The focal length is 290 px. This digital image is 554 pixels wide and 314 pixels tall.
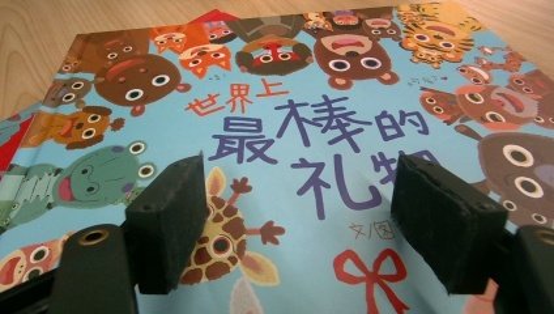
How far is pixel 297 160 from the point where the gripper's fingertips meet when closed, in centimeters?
0.9

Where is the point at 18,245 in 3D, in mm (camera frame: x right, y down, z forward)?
(-89, 31, 97)

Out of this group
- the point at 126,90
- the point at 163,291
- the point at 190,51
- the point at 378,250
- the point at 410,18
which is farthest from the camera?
the point at 410,18

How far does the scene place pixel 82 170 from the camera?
0.116 meters

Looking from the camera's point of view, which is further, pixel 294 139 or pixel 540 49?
pixel 540 49

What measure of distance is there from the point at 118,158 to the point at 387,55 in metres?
0.153

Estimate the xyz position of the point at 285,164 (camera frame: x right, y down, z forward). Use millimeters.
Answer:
(4, 3, 118)

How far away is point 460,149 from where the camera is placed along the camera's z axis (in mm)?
122

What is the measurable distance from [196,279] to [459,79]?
0.160 meters

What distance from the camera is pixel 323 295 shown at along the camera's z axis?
0.286 feet

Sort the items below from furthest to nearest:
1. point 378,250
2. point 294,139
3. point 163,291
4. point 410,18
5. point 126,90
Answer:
1. point 410,18
2. point 126,90
3. point 294,139
4. point 378,250
5. point 163,291

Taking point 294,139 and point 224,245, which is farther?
point 294,139

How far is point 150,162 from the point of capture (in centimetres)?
11.9

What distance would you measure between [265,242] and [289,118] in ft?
0.200

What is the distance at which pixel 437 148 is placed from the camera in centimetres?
12.3

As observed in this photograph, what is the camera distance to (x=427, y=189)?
0.073 metres

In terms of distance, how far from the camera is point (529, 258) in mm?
51

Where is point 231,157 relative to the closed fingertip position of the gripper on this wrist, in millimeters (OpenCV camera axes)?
(-28, -6, 8)

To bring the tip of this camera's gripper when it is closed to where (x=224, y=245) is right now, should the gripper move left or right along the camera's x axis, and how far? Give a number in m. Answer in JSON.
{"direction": "left", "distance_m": 0.027}

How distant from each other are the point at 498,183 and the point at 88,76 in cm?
20.5

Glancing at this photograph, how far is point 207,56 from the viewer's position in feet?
0.545

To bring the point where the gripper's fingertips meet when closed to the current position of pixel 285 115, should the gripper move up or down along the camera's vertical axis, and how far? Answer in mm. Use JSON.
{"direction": "up", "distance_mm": 26}

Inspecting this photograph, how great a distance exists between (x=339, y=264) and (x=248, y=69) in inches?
4.41

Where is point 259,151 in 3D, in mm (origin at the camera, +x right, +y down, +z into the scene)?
(-7, -2, 122)

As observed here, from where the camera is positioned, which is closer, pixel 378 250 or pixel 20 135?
pixel 378 250

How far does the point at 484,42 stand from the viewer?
0.173 m

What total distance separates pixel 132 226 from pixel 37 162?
9.3 cm
